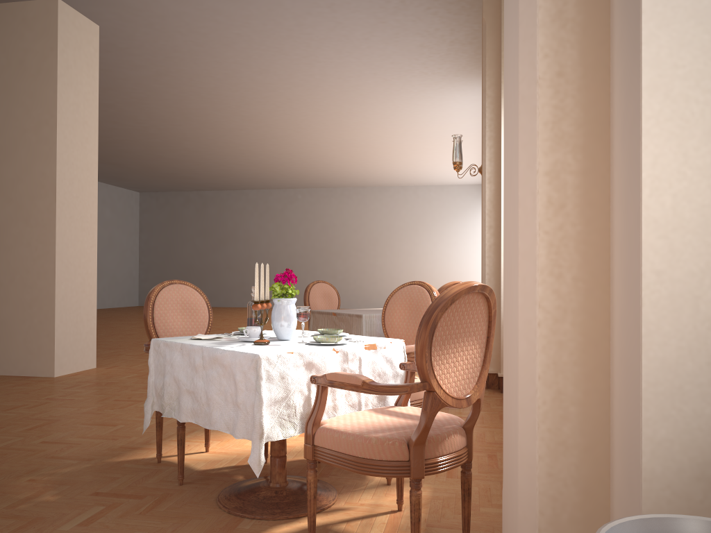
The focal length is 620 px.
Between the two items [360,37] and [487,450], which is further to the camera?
[360,37]

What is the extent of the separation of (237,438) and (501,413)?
8.57 ft

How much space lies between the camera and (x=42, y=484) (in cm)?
279

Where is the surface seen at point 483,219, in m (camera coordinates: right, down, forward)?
(1.11, -0.47, 5.36)

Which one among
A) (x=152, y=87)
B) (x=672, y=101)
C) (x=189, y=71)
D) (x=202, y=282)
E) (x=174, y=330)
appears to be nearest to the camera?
(x=672, y=101)

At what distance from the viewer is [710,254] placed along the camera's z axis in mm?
838

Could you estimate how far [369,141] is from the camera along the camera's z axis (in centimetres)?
1362

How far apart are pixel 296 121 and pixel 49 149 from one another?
256 inches

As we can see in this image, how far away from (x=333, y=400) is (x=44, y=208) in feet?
15.4

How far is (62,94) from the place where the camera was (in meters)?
5.95

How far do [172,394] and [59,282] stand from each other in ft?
13.2

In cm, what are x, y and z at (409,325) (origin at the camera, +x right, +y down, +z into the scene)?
(29, 27, 326)

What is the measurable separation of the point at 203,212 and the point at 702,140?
21.3m

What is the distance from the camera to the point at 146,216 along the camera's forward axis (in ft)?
71.0

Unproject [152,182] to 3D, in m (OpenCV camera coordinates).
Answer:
(-6.39, -2.89, 19.38)

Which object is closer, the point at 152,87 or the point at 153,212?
the point at 152,87

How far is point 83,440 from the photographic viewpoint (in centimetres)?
356

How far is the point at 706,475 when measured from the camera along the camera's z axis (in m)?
0.84

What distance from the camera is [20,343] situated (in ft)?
19.4

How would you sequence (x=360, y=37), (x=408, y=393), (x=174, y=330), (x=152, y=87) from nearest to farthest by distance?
1. (x=408, y=393)
2. (x=174, y=330)
3. (x=360, y=37)
4. (x=152, y=87)

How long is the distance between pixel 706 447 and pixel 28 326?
6.22m

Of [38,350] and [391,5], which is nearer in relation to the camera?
[38,350]

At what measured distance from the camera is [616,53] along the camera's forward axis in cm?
100
